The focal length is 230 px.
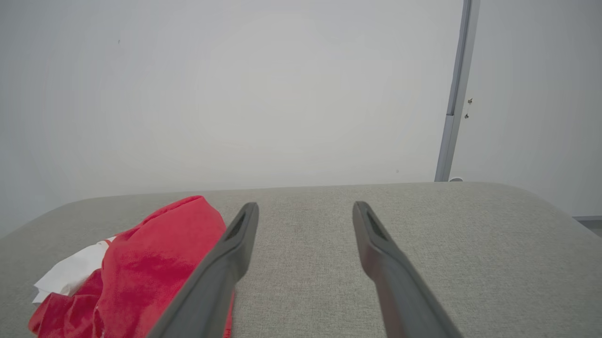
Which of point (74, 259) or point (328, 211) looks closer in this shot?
point (74, 259)

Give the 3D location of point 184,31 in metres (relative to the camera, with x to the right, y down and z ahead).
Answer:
(-0.269, -0.316, 0.532)

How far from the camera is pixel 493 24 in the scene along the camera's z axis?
531 millimetres

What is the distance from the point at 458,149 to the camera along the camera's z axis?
667mm

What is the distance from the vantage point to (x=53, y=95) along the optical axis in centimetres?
62.3

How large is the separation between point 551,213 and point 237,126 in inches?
25.30

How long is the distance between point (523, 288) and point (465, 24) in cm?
55.0

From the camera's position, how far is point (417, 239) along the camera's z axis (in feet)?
1.018

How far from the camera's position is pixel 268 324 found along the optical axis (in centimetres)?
22.9

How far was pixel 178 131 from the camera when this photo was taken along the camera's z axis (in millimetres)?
638

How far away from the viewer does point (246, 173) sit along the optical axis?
2.217ft

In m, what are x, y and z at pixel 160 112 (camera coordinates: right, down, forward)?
(-0.376, -0.148, 0.618)

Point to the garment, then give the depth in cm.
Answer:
[150,262], 23.0 cm

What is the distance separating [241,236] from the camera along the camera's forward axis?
0.088 meters

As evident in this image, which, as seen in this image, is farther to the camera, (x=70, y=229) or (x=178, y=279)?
(x=70, y=229)

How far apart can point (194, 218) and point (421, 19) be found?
577 mm

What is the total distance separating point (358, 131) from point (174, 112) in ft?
1.596

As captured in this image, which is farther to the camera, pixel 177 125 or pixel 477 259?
pixel 177 125
